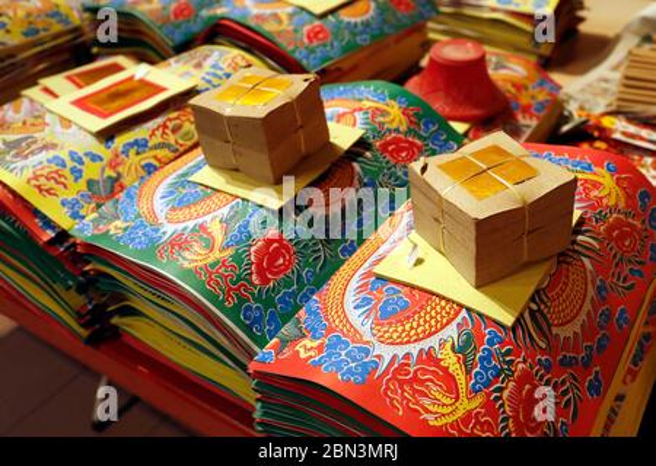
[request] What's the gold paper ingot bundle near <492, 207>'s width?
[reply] approx. 10.2cm
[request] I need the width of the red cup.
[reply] approx. 9.0cm
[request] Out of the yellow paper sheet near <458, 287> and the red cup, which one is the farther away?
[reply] the red cup
